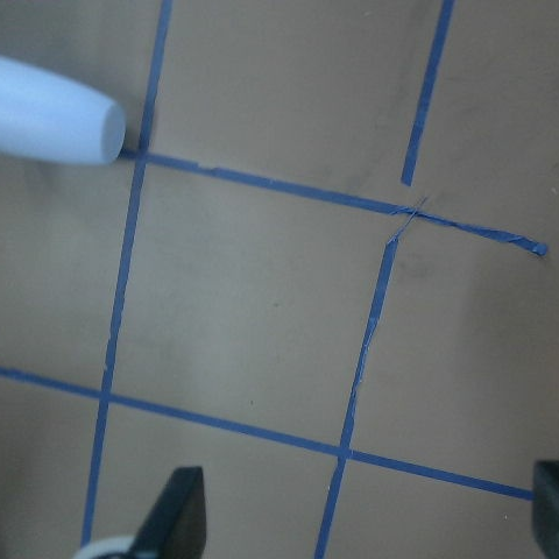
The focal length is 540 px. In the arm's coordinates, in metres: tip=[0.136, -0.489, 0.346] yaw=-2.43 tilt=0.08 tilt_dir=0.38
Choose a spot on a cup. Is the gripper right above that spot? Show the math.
Cup: at (26, 111)
Going straight down, the gripper lands at: (370, 313)
Gap right in the image ~ -0.278 m
Gap up in the image ~ 0.182 m
Image right, in the arm's axes = (cos(yaw), sin(yaw)) = (cos(-2.43), sin(-2.43)) = (-0.757, -0.653)
Image up, in the arm's axes = (-sin(yaw), cos(yaw)) = (0.653, -0.757)
Move = gap right * image right + gap up * image up = -0.278 * (-0.757, -0.653) + 0.182 * (0.653, -0.757) = (0.329, 0.044) m
Goal = tip + move = (0.136, -0.489) + (0.329, 0.044) = (0.465, -0.445) m
Length of the move = sqrt(0.329**2 + 0.044**2) = 0.332 m
Lined up (within 0.02 m)? 0.332 >= 0.02, so no
